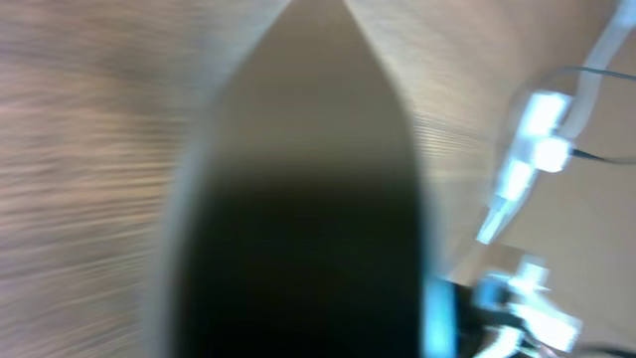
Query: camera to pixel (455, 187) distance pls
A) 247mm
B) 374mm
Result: B)
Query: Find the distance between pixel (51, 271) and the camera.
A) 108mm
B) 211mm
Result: A)
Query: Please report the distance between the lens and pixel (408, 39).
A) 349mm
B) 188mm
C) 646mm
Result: B)
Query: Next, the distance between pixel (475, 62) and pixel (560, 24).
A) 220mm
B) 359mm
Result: A)
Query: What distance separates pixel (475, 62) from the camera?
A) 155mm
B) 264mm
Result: B)
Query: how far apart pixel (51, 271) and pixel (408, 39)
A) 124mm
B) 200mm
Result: B)
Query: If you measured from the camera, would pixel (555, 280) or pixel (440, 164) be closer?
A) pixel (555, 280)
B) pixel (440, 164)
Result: B)
